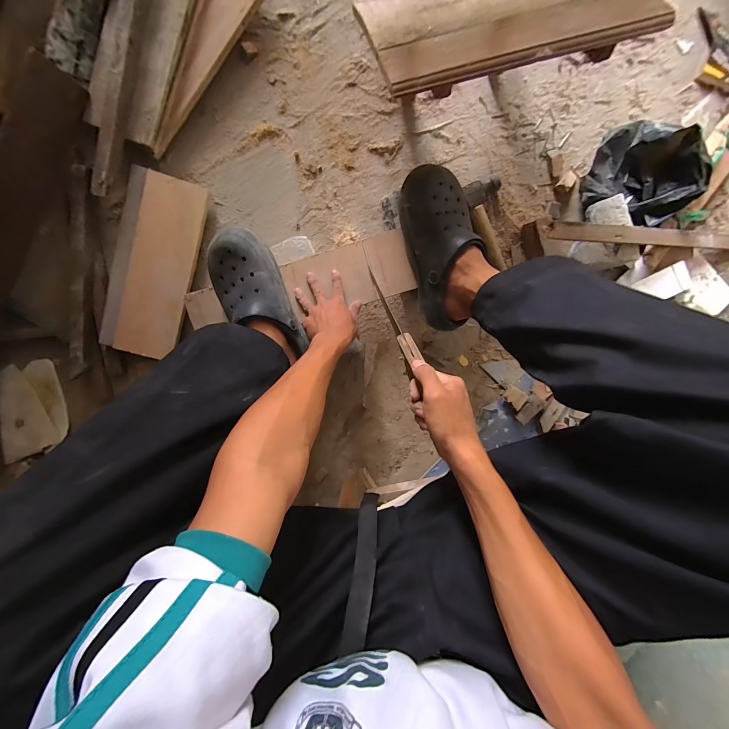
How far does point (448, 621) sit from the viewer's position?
0.304 meters

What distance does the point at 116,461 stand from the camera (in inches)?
9.78

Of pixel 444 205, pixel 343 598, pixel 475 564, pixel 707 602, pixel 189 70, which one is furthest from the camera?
pixel 189 70

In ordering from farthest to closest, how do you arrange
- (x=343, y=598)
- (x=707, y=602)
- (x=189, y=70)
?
(x=189, y=70) > (x=343, y=598) > (x=707, y=602)

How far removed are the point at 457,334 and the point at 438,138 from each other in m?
0.399

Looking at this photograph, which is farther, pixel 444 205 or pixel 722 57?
pixel 722 57

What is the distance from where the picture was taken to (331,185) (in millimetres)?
634

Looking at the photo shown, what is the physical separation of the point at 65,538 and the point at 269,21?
0.857 metres

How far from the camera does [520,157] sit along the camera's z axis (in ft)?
2.065

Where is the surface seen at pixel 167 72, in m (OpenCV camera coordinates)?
(-0.355, -0.527, 0.558)

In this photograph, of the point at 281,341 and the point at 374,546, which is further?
the point at 281,341

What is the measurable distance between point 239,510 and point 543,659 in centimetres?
29.3

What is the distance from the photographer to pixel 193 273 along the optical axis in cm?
63.0

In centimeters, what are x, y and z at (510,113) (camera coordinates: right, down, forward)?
(29.2, -50.2, 61.9)

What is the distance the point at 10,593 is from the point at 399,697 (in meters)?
0.249

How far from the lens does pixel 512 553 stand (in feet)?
0.968

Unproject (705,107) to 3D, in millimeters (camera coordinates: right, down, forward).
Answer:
(677, -510, 613)

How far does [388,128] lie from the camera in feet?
2.027

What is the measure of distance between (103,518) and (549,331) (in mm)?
449

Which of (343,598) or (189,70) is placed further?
(189,70)

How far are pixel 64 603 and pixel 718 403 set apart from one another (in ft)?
1.514

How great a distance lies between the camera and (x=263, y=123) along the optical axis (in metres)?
0.614

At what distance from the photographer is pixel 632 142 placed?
0.593 metres
